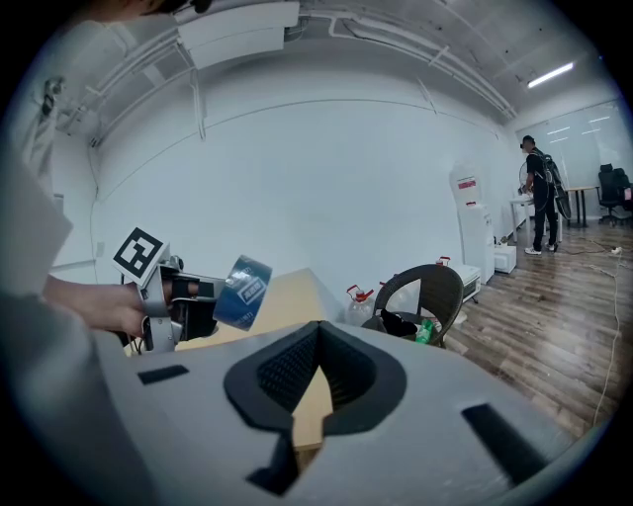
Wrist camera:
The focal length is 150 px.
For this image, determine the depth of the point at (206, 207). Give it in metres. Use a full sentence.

Looking through the camera, the point at (206, 207) is about 0.963 metres away.

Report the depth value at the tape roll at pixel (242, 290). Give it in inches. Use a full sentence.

From where the picture was taken, the tape roll at pixel (242, 290) is about 5.9 inches away.

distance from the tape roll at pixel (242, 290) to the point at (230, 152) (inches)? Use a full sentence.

Taking depth into account, the tape roll at pixel (242, 290) and the point at (230, 152) are 51.1 inches apart.

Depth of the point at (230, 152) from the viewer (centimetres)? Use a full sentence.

The point at (230, 152) appears at a camera distance of 95.8 centimetres.

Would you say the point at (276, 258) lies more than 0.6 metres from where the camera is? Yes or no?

Yes

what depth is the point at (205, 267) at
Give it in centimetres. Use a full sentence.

The point at (205, 267) lies at roughly 98.9 centimetres from the camera.

